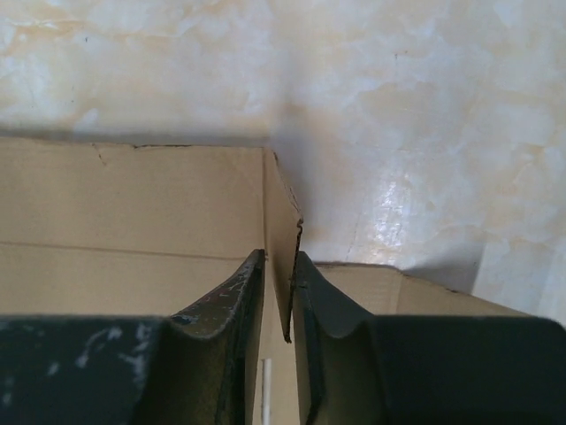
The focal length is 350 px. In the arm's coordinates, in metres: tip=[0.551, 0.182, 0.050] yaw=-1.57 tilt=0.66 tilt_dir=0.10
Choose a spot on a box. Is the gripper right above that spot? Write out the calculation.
Box: at (115, 229)
Where the gripper would land: (276, 253)
Gap right in the image ~ -0.085 m
Gap up in the image ~ 0.005 m
Image right, in the arm's axes = (cos(yaw), sin(yaw)) = (cos(-1.57), sin(-1.57)) = (0.001, -1.000)
Image up, in the arm's axes = (-sin(yaw), cos(yaw)) = (1.000, 0.001)
Move = gap right * image right + gap up * image up = -0.085 * (0.001, -1.000) + 0.005 * (1.000, 0.001) = (0.005, 0.085) m
New position = tip + move = (0.551, 0.182) + (0.005, 0.085) = (0.556, 0.267) m
Distance to move = sqrt(0.005**2 + 0.085**2) = 0.085 m
Lined up (within 0.02 m)? 0.085 >= 0.02, so no
